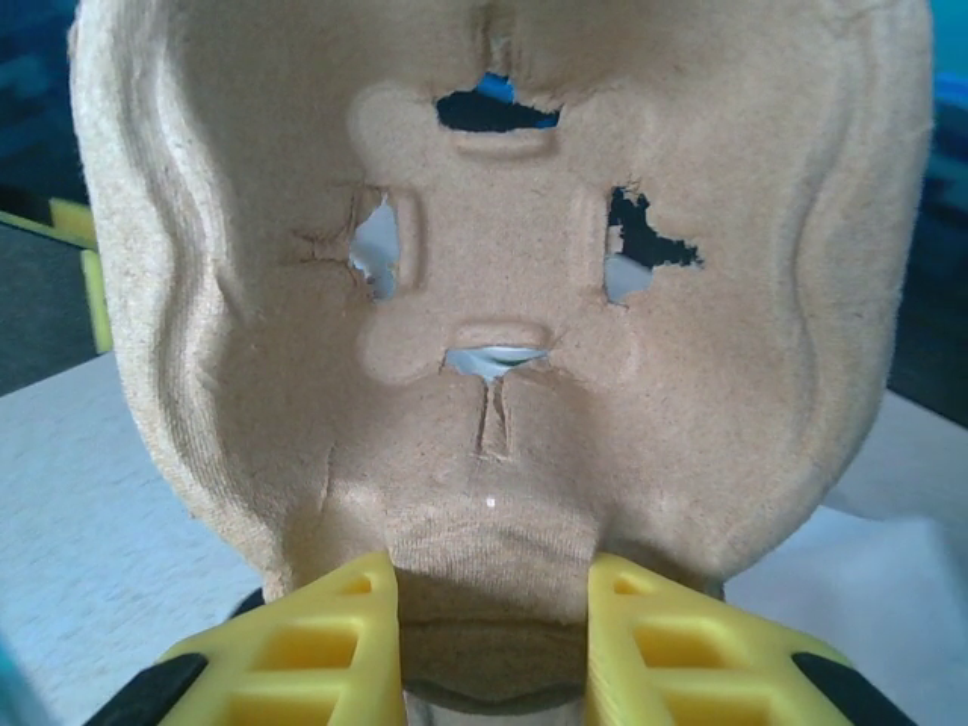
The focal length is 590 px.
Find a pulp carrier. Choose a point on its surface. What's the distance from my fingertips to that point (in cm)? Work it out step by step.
Where the fingertips would meet: at (495, 589), depth: about 9.3 cm
Pulp carrier: at (499, 303), depth: about 11.7 cm
Ahead = object depth - fingertip depth = 11.7 - 9.3 = 2.4 cm
Right of the fingertips: about 0.1 cm
Down from the fingertips: about -4.8 cm
Total distance = sqrt(ahead^2 + right^2 + down^2) = sqrt(2.4^2 + 0.1^2 + (-4.8)^2) = 5.4 cm
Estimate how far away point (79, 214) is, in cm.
27.1
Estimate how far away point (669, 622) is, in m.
0.071
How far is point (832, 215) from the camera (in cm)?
7.9
